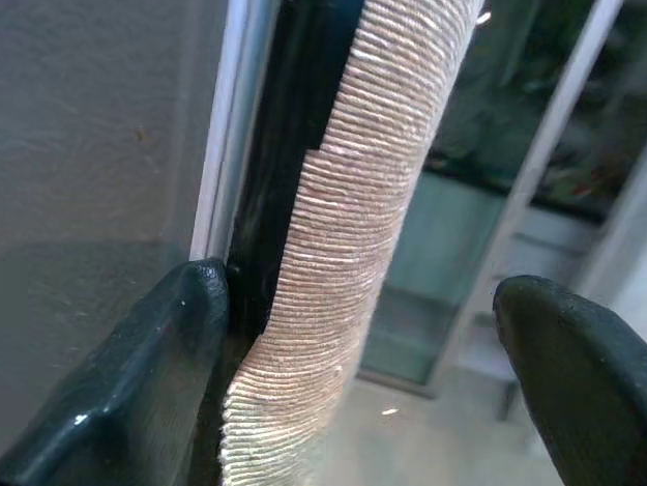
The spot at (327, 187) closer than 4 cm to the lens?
No.
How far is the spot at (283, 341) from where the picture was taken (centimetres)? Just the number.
10.2
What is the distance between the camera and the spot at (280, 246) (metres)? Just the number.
0.096
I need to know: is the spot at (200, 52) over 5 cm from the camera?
Yes.
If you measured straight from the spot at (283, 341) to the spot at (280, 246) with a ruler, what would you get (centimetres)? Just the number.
2.4
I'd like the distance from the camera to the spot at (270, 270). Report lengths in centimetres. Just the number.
9.8
